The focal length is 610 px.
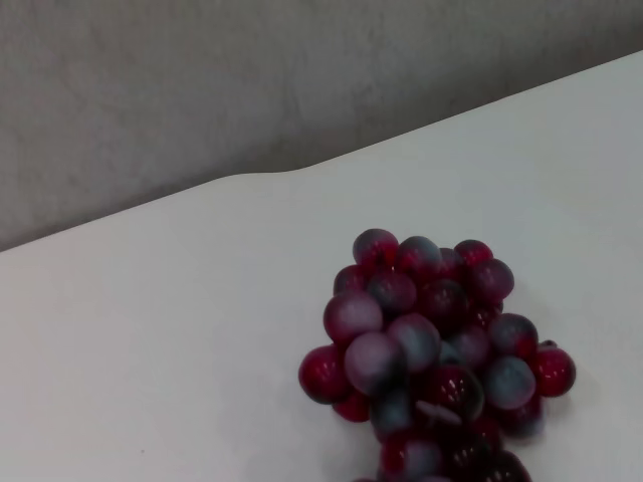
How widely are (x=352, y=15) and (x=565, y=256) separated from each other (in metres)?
0.202

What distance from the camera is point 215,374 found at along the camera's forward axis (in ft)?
0.921

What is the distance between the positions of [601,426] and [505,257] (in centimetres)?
9.9

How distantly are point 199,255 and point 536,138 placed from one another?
8.52 inches

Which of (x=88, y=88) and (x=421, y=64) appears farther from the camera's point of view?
(x=421, y=64)

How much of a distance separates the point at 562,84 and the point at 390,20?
0.421ft

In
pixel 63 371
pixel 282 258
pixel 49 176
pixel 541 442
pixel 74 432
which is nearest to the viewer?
pixel 541 442

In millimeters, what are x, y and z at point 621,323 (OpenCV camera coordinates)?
(128, 33, 257)

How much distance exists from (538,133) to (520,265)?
125mm

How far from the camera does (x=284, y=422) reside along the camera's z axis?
0.828 ft

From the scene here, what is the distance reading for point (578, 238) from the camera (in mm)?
302

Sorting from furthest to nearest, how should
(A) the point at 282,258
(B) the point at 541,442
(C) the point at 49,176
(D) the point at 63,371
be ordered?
(C) the point at 49,176 > (A) the point at 282,258 > (D) the point at 63,371 > (B) the point at 541,442

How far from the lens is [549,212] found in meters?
0.322

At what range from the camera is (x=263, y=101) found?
404 millimetres

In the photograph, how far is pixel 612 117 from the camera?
38.0 centimetres

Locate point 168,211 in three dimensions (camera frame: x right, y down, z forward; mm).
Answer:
(-95, -21, 397)

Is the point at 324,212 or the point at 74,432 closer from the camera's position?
the point at 74,432

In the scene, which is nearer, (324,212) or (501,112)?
(324,212)

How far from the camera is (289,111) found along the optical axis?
414 mm

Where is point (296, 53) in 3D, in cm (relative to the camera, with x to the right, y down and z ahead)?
(-1.1, -12.1, 39.2)

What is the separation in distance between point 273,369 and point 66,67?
214mm

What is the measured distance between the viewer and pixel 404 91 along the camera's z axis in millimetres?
434

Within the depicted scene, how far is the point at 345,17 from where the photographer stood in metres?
0.388
